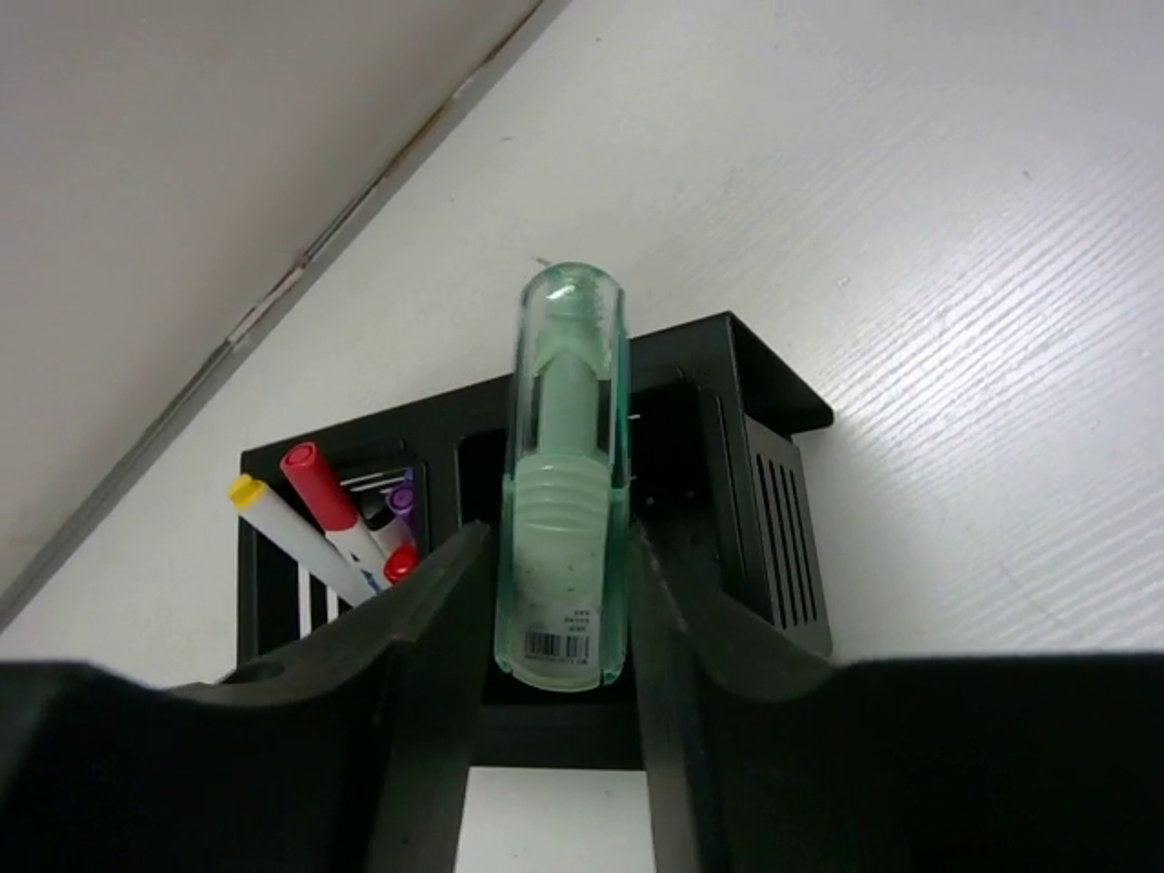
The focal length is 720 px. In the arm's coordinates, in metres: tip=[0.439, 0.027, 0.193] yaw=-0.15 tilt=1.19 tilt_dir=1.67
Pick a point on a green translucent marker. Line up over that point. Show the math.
Green translucent marker: pixel (566, 421)
Spot straight below the gripper: (560, 534)
Error right in the image ≈ 0.009 m
Error up in the image ≈ 0.021 m
Image right, in the arm's axes = (cos(yaw), sin(yaw)) = (cos(-0.15), sin(-0.15)) = (0.989, -0.149)
Image up, in the arm's axes = (-sin(yaw), cos(yaw)) = (0.149, 0.989)
Move = error right × image right + error up × image up = 0.009 × (0.989, -0.149) + 0.021 × (0.149, 0.989) = (0.012, 0.019) m
Goal = tip + move = (0.439, 0.027) + (0.012, 0.019) = (0.451, 0.046) m
Distance to move = √(0.012² + 0.019²) = 0.022 m
Lined up before moving (within 0.02 m)? 0.022 ≥ 0.02, so no
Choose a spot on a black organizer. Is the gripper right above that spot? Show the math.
Black organizer: pixel (764, 491)
Spot straight below the gripper: (560, 534)
Error right in the image ≈ 0.027 m
Error up in the image ≈ 0.014 m
Image right, in the arm's axes = (cos(yaw), sin(yaw)) = (cos(-0.15), sin(-0.15)) = (0.989, -0.149)
Image up, in the arm's axes = (-sin(yaw), cos(yaw)) = (0.149, 0.989)
Move = error right × image right + error up × image up = 0.027 × (0.989, -0.149) + 0.014 × (0.149, 0.989) = (0.029, 0.010) m
Goal = tip + move = (0.439, 0.027) + (0.029, 0.010) = (0.468, 0.037) m
Distance to move = √(0.029² + 0.010²) = 0.031 m
Lined up (within 0.02 m)? 0.031 ≥ 0.02, so no
